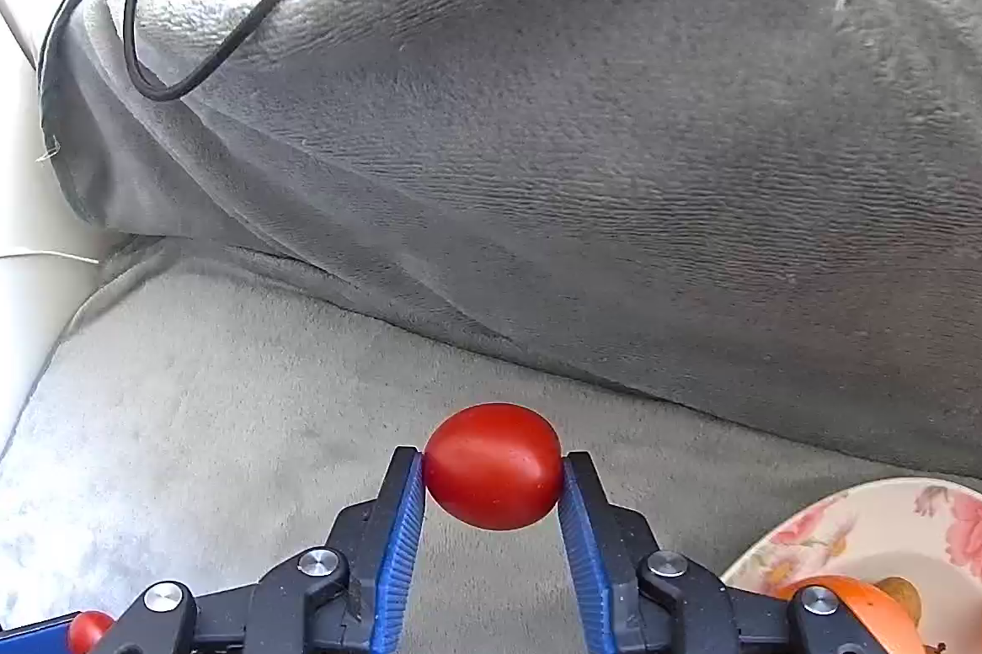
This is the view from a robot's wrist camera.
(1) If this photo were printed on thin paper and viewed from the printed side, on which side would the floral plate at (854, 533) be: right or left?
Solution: right
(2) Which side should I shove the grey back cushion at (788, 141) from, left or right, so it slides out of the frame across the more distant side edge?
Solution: right
